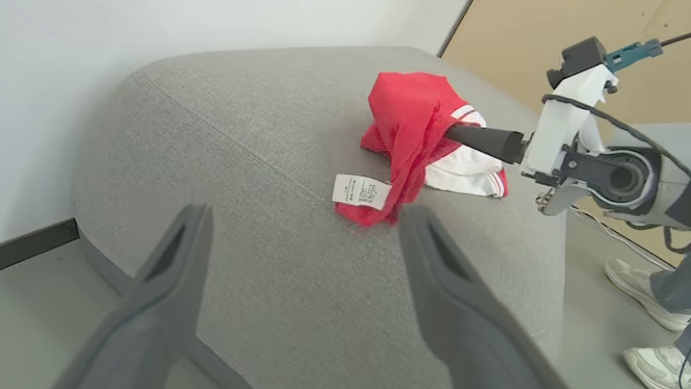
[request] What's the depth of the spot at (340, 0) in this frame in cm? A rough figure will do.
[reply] 90 cm
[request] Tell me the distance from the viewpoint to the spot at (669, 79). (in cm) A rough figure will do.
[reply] 151 cm
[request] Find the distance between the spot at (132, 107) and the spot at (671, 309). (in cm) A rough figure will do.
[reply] 134 cm
